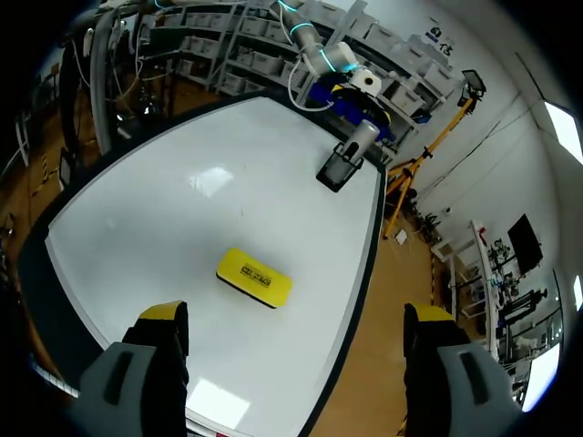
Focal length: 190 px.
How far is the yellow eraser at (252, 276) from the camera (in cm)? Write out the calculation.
Physical span: about 10.9 cm
Opposite edges: (221, 259), (287, 297)
Apparent span = sqrt((287 - 221)^2 + (297 - 259)^2) = 76 px
Distance from the camera = focal length * physical span / apparent span = 190 * 10.9 / 76 = 27.2 cm
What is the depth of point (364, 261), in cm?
40.4
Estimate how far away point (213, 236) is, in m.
0.297
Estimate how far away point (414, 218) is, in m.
2.284
